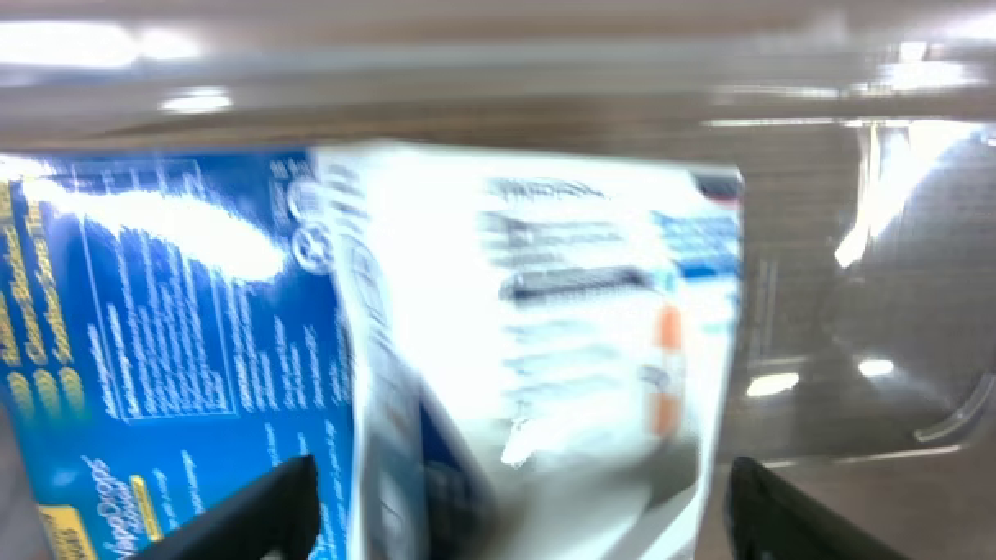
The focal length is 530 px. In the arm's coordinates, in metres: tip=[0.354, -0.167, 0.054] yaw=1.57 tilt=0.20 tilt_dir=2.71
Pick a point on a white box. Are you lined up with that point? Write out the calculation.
White box: at (541, 328)
Where the gripper would land: (515, 431)
Gap right in the image ≈ 0.006 m
Gap up in the image ≈ 0.022 m
Image right, in the arm's axes = (cos(yaw), sin(yaw)) = (cos(1.57), sin(1.57)) = (0.001, 1.000)
Image up, in the arm's axes = (-sin(yaw), cos(yaw)) = (-1.000, 0.001)
Move = gap right × image right + gap up × image up = 0.006 × (0.001, 1.000) + 0.022 × (-1.000, 0.001) = (-0.022, 0.006) m
New position = tip + move = (0.354, -0.167) + (-0.022, 0.006) = (0.332, -0.161) m
Length of the move = √((-0.022)² + 0.006²) = 0.023 m
Lined up (within 0.02 m)? 0.023 ≥ 0.02, so no
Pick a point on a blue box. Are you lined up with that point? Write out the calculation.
Blue box: at (164, 328)
Where the gripper would land: (515, 431)
Gap right in the image ≈ -0.075 m
Gap up in the image ≈ 0.020 m
Image right, in the arm's axes = (cos(yaw), sin(yaw)) = (cos(1.57), sin(1.57)) = (0.001, 1.000)
Image up, in the arm's axes = (-sin(yaw), cos(yaw)) = (-1.000, 0.001)
Move = gap right × image right + gap up × image up = -0.075 × (0.001, 1.000) + 0.020 × (-1.000, 0.001) = (-0.020, -0.075) m
New position = tip + move = (0.354, -0.167) + (-0.020, -0.075) = (0.334, -0.242) m
Length of the move = √((-0.020)² + (-0.075)²) = 0.078 m
Lined up (within 0.02 m)? 0.078 ≥ 0.02, so no
